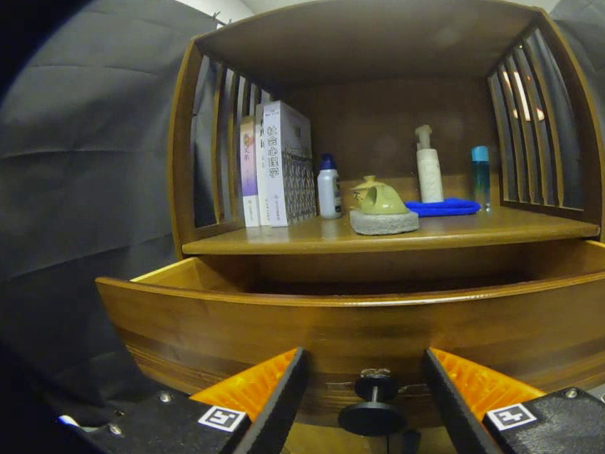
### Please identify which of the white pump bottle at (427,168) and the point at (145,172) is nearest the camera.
the white pump bottle at (427,168)

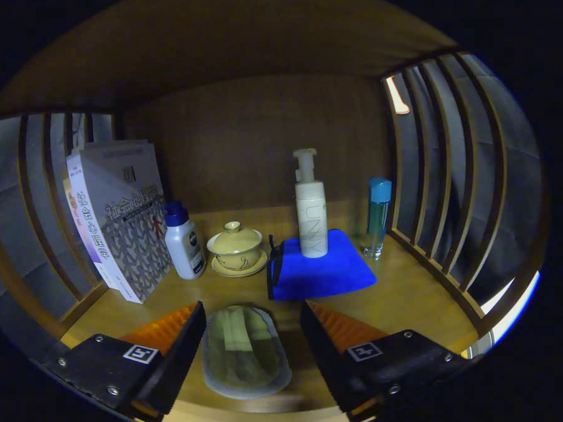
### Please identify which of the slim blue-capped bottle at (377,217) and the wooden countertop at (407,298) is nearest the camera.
the wooden countertop

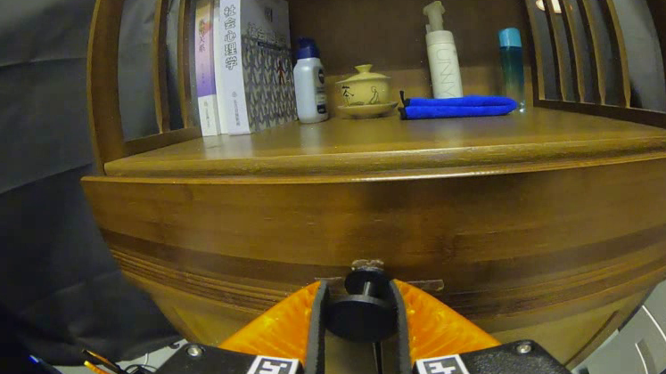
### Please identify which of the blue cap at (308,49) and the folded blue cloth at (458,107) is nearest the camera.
the folded blue cloth

